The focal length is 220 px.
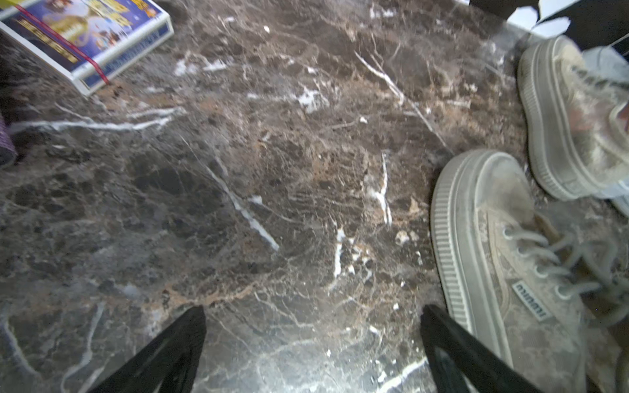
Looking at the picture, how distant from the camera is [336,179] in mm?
211

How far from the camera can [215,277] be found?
15.9 cm

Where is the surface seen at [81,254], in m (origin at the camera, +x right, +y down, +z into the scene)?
(-0.145, 0.038, 0.140)

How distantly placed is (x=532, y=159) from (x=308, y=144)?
334 mm

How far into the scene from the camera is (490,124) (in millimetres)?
311

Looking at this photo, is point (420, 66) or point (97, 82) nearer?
point (97, 82)

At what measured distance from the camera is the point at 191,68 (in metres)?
0.196

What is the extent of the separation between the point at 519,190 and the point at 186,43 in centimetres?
33.9

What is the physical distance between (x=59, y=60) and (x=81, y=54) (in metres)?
0.013

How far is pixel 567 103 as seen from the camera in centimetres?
29.7

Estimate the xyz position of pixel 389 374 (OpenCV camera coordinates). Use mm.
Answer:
(65, 139, 178)

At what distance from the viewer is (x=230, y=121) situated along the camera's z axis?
0.194 metres

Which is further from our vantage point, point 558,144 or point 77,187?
point 558,144

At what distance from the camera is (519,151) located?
31.7 cm

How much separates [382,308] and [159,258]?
0.179 m

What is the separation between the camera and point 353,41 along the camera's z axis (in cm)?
26.8

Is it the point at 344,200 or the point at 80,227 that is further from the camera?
the point at 344,200

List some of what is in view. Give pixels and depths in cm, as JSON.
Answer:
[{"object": "printed box", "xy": [85, 37], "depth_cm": 15.7}]
